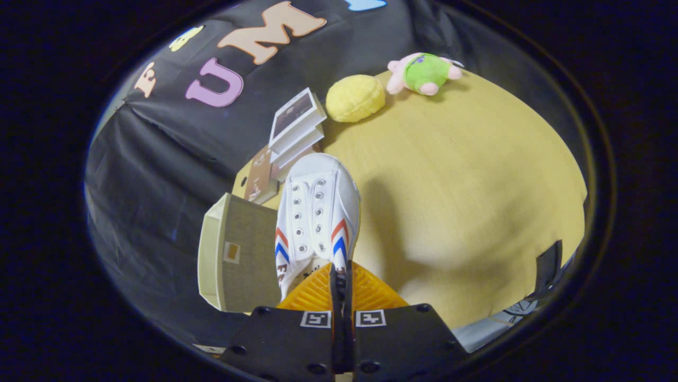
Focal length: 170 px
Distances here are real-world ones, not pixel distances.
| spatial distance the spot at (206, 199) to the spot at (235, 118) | 55.9 centimeters. |
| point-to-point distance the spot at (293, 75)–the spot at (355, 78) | 39.8 centimeters. |
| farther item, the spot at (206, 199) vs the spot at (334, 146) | The spot at (206, 199). |
